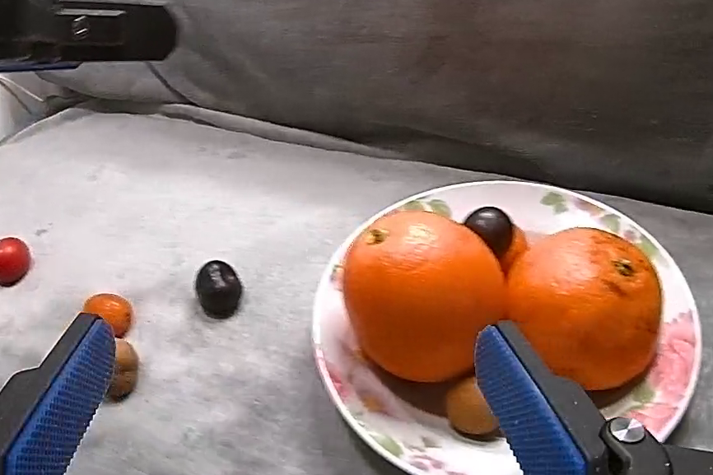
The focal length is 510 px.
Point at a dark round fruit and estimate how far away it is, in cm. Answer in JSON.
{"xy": [216, 281], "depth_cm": 25.9}
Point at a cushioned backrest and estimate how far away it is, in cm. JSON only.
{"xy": [569, 31], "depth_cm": 25.7}
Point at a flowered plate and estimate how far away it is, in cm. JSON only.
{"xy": [395, 414], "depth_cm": 18.2}
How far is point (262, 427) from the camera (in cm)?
20.4
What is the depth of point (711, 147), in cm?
24.2
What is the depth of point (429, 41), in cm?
30.1
